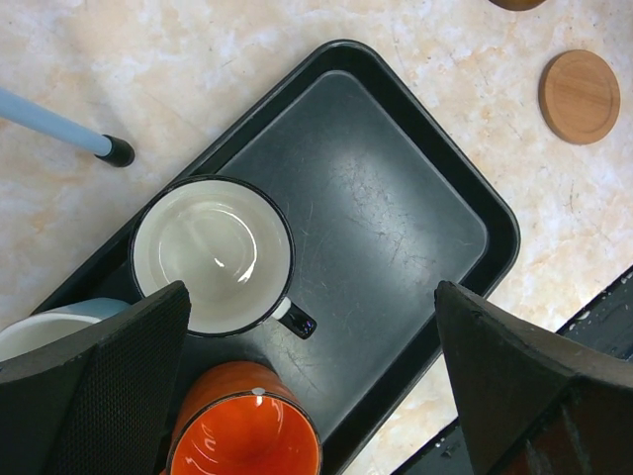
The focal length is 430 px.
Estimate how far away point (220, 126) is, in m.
0.329
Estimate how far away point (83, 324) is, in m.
0.205
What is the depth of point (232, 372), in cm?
28.9
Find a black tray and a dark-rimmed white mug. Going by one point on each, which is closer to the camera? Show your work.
Black tray: at (405, 225), depth ≈ 36.4 cm
Dark-rimmed white mug: at (213, 237), depth ≈ 24.5 cm
Comparison: 24.5 < 36.4
Answer: dark-rimmed white mug
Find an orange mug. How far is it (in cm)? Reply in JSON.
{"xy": [244, 432], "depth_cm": 31.9}
